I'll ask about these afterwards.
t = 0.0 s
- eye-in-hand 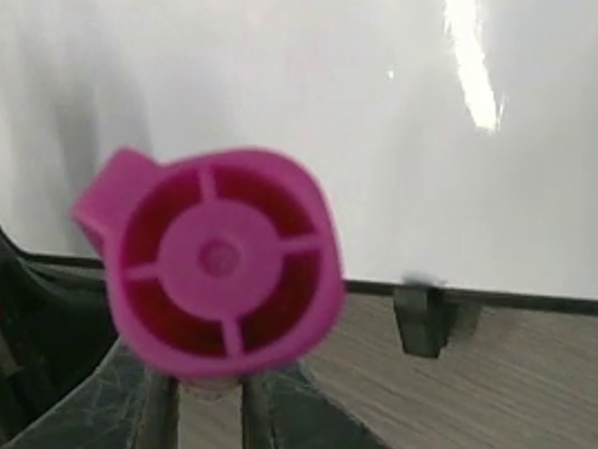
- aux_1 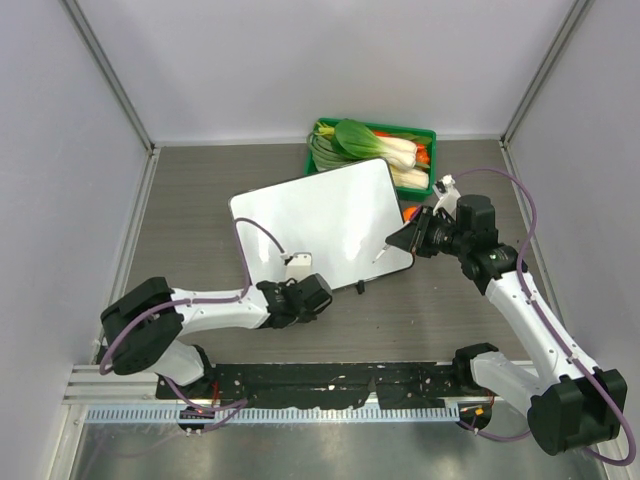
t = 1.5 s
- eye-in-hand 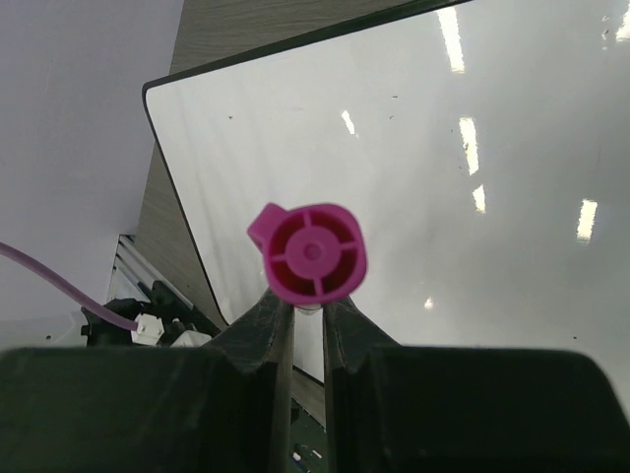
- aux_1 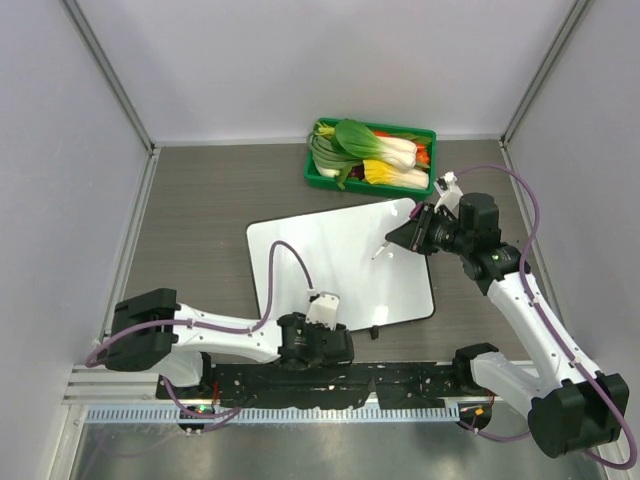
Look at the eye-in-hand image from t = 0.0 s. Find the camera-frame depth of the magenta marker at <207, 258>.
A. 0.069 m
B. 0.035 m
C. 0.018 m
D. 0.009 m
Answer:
A
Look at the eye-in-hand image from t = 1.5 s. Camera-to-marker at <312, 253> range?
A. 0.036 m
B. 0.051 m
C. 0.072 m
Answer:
C
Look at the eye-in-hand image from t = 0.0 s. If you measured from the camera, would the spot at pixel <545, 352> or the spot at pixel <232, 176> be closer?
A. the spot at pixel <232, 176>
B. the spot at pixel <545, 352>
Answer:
A
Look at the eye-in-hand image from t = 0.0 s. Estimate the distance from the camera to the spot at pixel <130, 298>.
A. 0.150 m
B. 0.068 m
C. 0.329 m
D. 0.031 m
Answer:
B
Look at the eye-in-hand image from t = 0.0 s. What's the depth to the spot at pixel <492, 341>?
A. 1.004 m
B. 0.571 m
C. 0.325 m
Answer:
C
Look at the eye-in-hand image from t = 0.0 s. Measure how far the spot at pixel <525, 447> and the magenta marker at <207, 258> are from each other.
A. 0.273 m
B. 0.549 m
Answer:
A
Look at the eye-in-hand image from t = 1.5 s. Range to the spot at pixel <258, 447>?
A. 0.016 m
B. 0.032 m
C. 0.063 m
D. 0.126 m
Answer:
C
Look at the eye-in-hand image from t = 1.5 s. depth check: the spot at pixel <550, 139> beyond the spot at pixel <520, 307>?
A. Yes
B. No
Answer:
B
